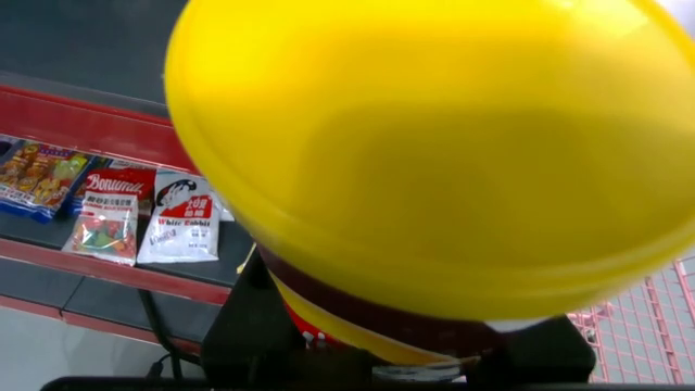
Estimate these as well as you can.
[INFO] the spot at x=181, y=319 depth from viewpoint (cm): 95.9
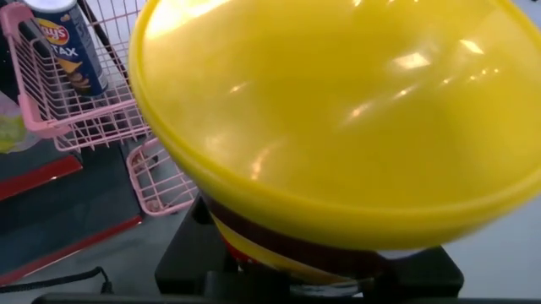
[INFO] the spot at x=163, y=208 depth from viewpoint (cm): 101.3
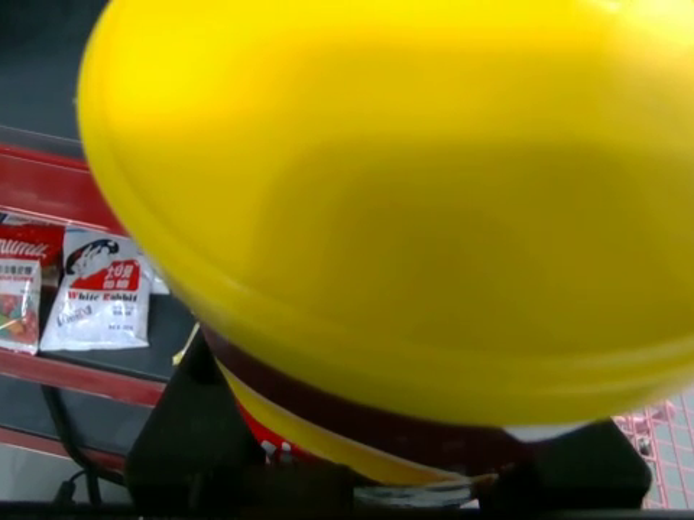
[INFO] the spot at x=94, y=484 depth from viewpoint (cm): 89.0
